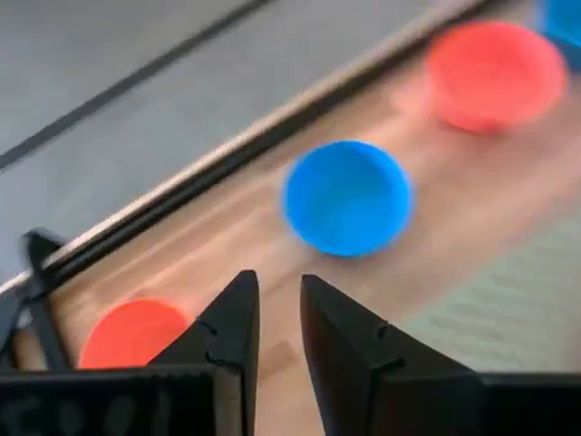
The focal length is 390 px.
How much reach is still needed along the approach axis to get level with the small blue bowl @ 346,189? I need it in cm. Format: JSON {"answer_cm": 31.1}
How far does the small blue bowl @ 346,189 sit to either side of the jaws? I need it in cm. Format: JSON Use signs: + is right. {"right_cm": 9.6}
